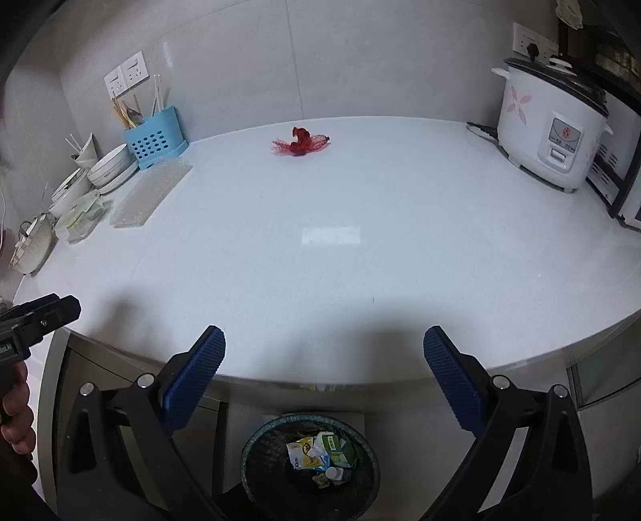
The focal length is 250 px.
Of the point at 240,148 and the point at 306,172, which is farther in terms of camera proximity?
the point at 240,148

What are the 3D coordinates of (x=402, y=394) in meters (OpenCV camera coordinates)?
(0.067, 0.119, 0.191)

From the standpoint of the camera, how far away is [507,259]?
0.224 m

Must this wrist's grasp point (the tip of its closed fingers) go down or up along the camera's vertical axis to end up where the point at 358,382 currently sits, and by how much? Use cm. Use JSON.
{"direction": "down", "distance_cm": 5.6}

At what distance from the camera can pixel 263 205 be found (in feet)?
1.042

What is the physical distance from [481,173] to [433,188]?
0.121 metres

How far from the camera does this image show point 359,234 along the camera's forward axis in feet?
0.874

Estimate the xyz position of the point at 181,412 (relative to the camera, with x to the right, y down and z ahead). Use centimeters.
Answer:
(-4.9, 5.1, 6.1)

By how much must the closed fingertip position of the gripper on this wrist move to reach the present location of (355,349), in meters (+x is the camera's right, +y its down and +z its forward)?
(0.022, 0.034, 0.059)

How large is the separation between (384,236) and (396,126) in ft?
1.117

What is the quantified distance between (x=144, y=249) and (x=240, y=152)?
268 mm

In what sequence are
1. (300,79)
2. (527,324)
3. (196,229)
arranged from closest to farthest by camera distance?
(527,324) → (196,229) → (300,79)

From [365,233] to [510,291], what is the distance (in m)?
0.171

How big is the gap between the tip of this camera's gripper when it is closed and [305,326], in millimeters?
81

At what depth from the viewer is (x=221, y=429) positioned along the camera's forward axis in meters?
0.764

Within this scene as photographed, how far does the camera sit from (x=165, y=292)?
24.1cm

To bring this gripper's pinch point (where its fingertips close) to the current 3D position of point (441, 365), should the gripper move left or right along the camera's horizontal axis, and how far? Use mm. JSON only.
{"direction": "right", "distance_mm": 47}

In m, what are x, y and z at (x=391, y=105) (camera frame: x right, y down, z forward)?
(0.150, -0.362, 0.477)

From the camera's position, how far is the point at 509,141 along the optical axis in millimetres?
333

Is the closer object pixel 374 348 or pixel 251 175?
pixel 374 348

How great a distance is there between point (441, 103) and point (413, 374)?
1.902 ft

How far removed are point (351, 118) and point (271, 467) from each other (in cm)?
85.5

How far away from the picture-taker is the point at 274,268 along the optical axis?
24.8 cm

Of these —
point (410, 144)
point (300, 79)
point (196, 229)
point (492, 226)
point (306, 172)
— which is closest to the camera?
point (492, 226)

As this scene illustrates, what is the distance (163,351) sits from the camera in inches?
7.69

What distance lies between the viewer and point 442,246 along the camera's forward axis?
246 mm
